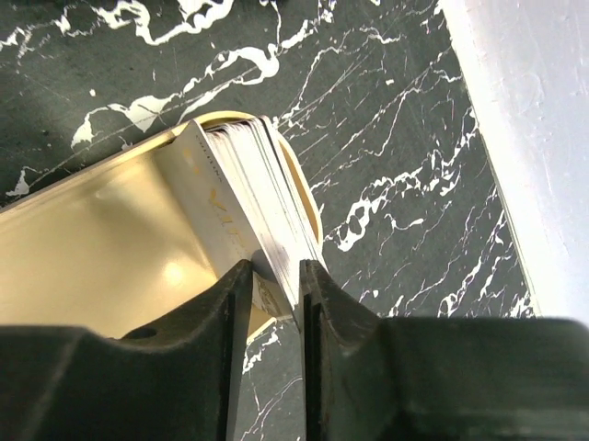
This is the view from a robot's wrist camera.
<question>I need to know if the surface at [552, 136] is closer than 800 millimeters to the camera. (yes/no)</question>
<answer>yes</answer>
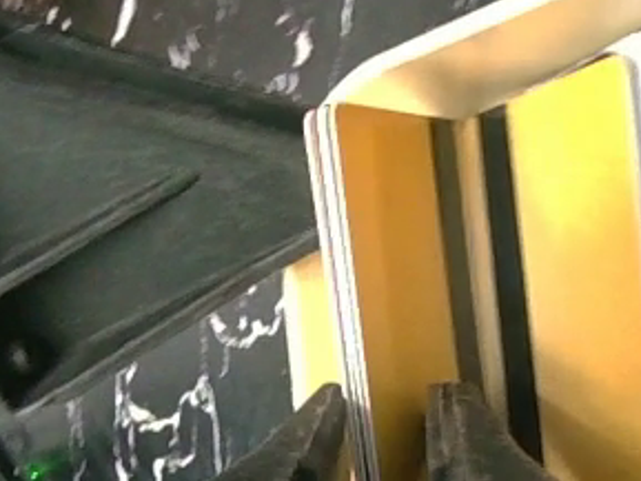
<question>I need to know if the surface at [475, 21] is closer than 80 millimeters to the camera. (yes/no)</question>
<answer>no</answer>
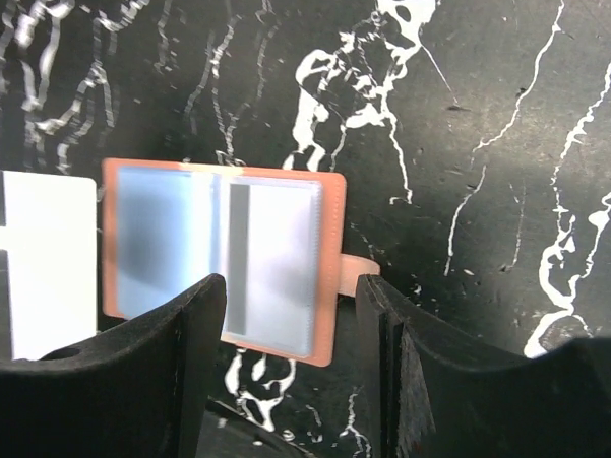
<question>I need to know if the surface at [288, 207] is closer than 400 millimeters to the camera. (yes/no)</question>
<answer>yes</answer>
